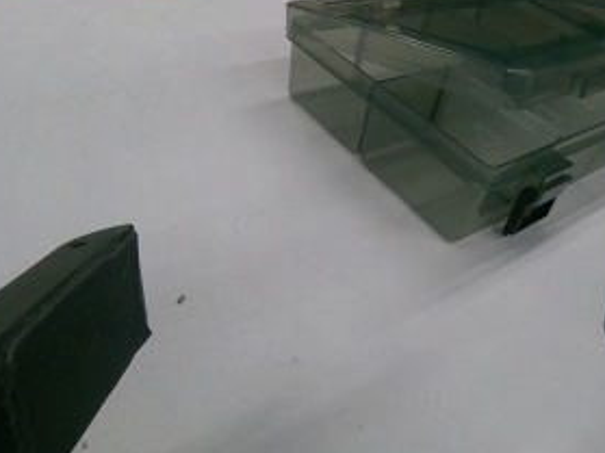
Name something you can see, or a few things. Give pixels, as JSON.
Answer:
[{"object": "box", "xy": [506, 72]}]

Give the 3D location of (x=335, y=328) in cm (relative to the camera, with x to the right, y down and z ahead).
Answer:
(1.1, 3.5, 16.0)

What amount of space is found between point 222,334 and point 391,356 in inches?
2.21

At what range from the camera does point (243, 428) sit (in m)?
0.134

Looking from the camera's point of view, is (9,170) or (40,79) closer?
(9,170)

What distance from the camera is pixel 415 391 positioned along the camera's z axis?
147 mm

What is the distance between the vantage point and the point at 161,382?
141mm

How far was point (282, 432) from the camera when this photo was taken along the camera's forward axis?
0.134 meters

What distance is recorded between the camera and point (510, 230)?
193mm

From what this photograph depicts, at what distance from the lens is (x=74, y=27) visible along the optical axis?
286mm

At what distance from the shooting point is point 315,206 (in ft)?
0.659

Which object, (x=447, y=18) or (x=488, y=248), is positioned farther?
(x=447, y=18)

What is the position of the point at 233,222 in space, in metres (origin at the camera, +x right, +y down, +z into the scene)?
(-0.027, -0.002, 0.189)

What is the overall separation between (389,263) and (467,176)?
0.145ft

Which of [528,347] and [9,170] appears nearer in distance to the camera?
[528,347]

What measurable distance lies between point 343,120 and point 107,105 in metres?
0.115

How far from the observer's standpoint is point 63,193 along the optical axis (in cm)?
19.0

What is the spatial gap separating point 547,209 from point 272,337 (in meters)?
0.132
